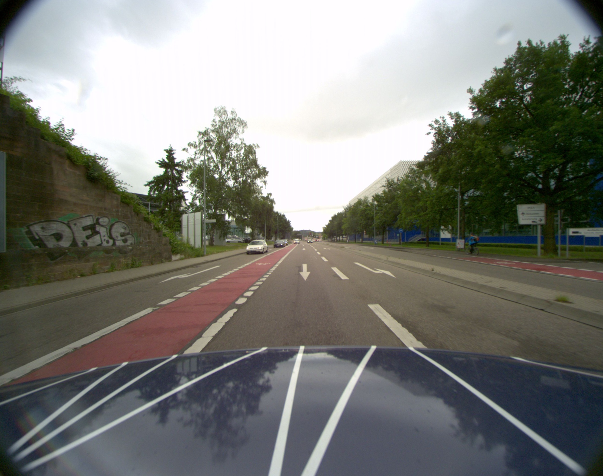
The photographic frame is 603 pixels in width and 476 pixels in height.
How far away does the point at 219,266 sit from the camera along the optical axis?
522 inches

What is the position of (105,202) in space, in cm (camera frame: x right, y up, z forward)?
(-869, 167, 933)

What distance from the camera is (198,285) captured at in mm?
7874

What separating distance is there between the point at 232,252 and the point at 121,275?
1376cm

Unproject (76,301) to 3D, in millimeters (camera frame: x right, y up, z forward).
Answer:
(-6529, -1748, 6105)

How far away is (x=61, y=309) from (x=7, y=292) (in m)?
2.48

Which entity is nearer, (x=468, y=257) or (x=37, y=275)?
(x=37, y=275)

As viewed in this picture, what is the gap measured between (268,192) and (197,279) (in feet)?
150

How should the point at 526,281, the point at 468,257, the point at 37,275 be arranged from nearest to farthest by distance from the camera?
the point at 37,275 < the point at 526,281 < the point at 468,257

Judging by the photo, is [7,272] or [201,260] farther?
[201,260]

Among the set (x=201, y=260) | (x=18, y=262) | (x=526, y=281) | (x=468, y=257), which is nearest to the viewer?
(x=18, y=262)

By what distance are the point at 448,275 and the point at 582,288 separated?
4.05 metres

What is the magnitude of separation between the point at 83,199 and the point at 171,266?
5143mm

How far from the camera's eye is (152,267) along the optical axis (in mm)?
11872

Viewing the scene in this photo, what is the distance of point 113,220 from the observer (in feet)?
31.9

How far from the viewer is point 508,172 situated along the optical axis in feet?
54.7

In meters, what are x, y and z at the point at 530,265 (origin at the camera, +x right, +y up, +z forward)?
(13.85, -1.49, 12.85)

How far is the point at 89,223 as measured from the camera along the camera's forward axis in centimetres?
865

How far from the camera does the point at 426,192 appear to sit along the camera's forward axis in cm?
3290

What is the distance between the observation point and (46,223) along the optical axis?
7.20m

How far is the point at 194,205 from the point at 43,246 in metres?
26.3

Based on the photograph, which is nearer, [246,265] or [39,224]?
[39,224]

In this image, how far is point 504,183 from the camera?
1409 cm
